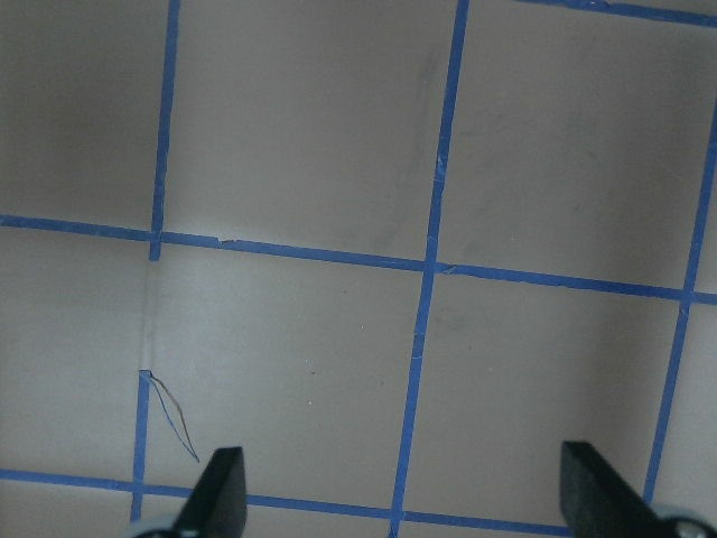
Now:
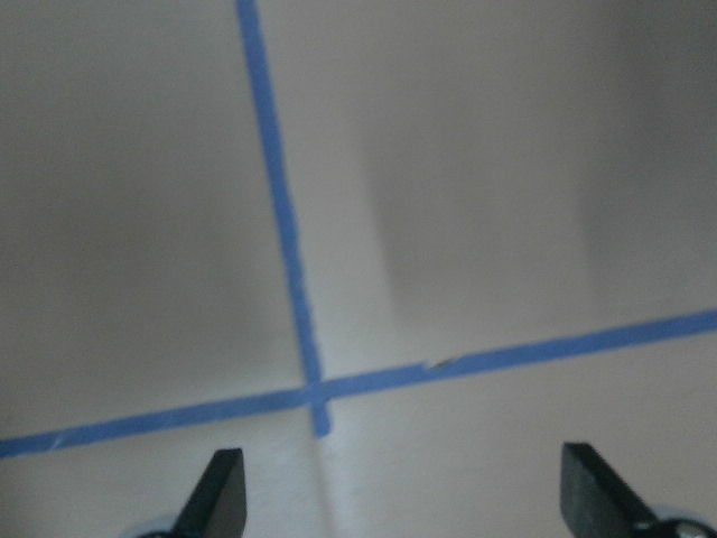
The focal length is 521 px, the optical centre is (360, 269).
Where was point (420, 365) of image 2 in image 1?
[215, 238]
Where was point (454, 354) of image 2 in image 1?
[233, 237]
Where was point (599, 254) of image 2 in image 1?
[318, 208]
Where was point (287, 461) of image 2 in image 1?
[128, 268]
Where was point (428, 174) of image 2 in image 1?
[245, 140]
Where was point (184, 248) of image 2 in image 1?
[106, 137]
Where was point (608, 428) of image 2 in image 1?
[299, 298]
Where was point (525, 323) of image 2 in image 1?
[273, 232]
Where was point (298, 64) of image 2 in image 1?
[195, 62]
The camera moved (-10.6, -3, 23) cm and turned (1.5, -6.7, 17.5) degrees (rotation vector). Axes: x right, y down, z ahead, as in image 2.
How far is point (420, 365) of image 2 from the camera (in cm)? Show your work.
Match in image 1: (215, 238)
Lens distortion: small
With the camera's turn undone = (215, 238) rotated by (-1.5, 6.7, -17.5) degrees = (278, 287)
Shift in x = 278 - 420 = -142 px
Pixels from centre = 278 - 360 = -82 px
Depth = (focal length * move right - pixels from centre * move ahead) / shift = (521 * (-10.6) - (-82) * 23) / (-142) = (-5522.6 - (-1886)) / (-142) = -3636.6 / (-142) = 25.6 cm
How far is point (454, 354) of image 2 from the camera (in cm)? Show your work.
Match in image 1: (233, 237)
Lens distortion: small
With the camera's turn undone = (233, 237) rotated by (-1.5, 6.7, -17.5) degrees = (294, 281)
Shift in x = 294 - 454 = -160 px
Pixels from centre = 294 - 360 = -66 px
Depth = (focal length * move right - pixels from centre * move ahead) / shift = (521 * (-10.6) - (-66) * 23) / (-160) = (-5522.6 - (-1518)) / (-160) = -4004.6 / (-160) = 25.0 cm
